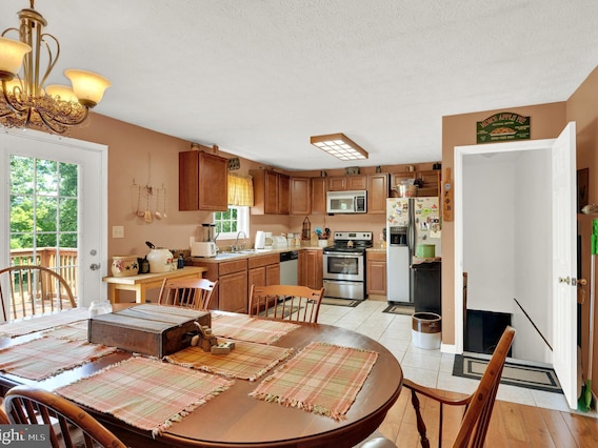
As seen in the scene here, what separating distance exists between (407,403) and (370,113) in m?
2.48

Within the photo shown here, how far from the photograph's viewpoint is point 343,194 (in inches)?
242

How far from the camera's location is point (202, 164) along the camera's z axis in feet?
13.8

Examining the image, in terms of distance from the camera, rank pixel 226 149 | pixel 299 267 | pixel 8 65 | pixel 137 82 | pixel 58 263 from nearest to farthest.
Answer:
pixel 8 65, pixel 137 82, pixel 58 263, pixel 226 149, pixel 299 267

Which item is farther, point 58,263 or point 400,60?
point 58,263

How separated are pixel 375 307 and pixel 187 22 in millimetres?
4473

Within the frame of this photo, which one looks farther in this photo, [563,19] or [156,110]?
[156,110]

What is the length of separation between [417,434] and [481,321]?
339 centimetres

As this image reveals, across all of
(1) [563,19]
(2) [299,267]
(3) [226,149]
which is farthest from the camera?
(2) [299,267]

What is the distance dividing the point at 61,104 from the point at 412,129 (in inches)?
126

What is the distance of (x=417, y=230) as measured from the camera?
5.07 metres

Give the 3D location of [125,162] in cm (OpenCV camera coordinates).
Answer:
(-178, -64, 359)

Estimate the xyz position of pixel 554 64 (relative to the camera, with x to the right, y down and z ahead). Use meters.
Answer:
(1.70, -1.06, 2.19)

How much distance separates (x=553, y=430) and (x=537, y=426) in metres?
0.08

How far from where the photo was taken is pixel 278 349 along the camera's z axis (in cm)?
144

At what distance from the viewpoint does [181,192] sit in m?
4.26

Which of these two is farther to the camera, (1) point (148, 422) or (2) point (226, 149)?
(2) point (226, 149)

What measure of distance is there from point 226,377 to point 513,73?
2621mm

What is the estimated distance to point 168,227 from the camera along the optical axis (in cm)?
414

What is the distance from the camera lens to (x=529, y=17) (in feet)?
5.55

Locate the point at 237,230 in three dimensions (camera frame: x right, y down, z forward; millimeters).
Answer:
(-1004, 111, 5633)

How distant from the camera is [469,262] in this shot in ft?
16.6

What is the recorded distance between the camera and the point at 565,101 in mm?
2810
